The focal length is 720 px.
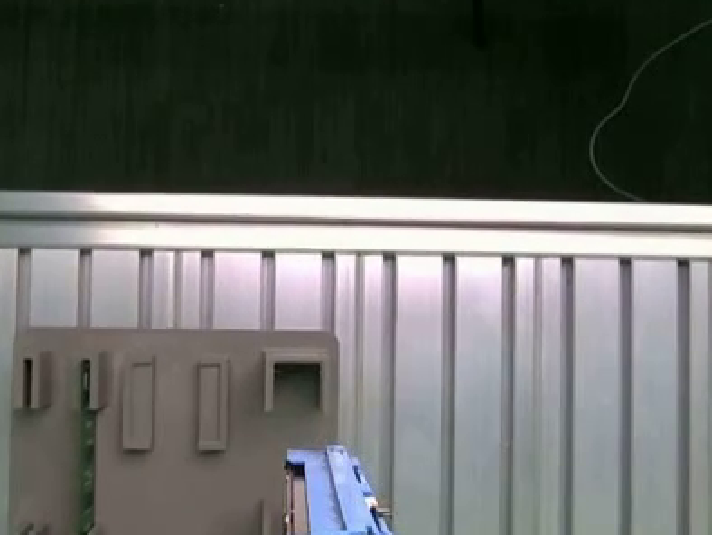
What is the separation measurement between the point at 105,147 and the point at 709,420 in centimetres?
105.2

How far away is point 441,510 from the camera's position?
18.36 inches

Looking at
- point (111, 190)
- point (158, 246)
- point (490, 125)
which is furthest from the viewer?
point (490, 125)

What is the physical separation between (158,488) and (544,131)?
3.595 feet

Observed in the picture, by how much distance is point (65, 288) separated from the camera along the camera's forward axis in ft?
1.469

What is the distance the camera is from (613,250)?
1.616 ft

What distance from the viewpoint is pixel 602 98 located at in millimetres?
1370

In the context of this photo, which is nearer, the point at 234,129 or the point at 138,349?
the point at 138,349

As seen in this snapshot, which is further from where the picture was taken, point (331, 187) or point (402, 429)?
point (331, 187)

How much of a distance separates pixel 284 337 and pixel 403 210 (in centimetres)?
11.4

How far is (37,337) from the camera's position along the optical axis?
43.6 cm

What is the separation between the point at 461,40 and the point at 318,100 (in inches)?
11.25

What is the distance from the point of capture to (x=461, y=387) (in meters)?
0.475

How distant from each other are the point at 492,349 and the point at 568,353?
0.168 ft

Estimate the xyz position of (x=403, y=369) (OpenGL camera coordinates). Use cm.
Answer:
(3.1, -6.7, -47.1)

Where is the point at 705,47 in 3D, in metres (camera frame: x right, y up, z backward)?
(0.651, 0.410, -1.408)

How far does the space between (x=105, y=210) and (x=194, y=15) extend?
92.4 centimetres

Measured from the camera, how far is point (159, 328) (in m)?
0.446

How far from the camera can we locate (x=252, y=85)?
127.5 cm

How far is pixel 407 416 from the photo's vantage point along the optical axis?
1.538 feet

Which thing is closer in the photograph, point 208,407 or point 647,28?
point 208,407

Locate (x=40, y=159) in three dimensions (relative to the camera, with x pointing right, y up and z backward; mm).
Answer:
(-554, 189, -1220)

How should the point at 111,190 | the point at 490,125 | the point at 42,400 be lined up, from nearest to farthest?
the point at 42,400
the point at 111,190
the point at 490,125
